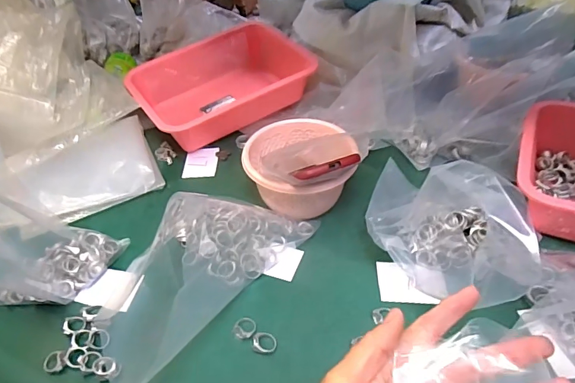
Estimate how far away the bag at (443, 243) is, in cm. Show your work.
Edges: (368, 233), (536, 234)
Physical size ~ 20.3 cm
Apparent size = sqrt((536 - 368)**2 + (234 - 233)**2) = 168 px
Focal length ~ 430 px
Depth = focal length * physical size / apparent size = 430 * 20.3 / 168 = 52.0 cm
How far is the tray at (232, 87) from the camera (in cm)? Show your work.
Edges: (148, 117), (300, 45)
Physical size ~ 31.2 cm
Apparent size = sqrt((300 - 148)**2 + (117 - 45)**2) = 168 px
Depth = focal length * physical size / apparent size = 430 * 31.2 / 168 = 79.9 cm
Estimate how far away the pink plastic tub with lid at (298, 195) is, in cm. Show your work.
Edges: (241, 164), (357, 164)
Physical size ~ 16.2 cm
Apparent size = 357 - 241 = 116 px
Depth = focal length * physical size / apparent size = 430 * 16.2 / 116 = 60.1 cm
